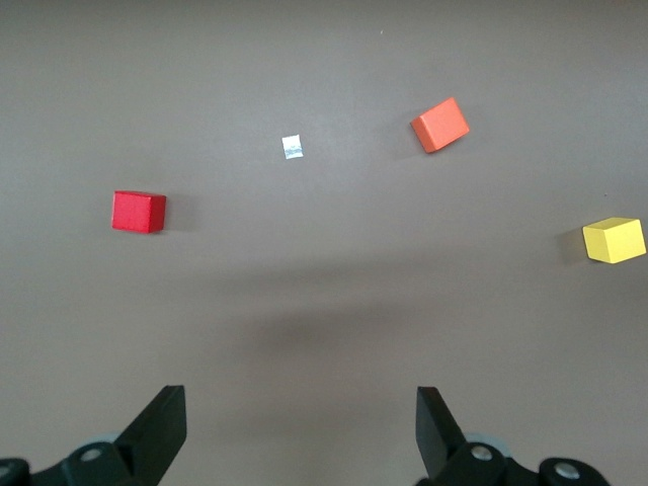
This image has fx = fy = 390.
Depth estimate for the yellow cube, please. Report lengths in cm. 53.4
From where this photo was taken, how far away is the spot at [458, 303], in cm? 58.9
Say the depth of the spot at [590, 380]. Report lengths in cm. 61.2
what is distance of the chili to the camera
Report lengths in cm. no chili visible
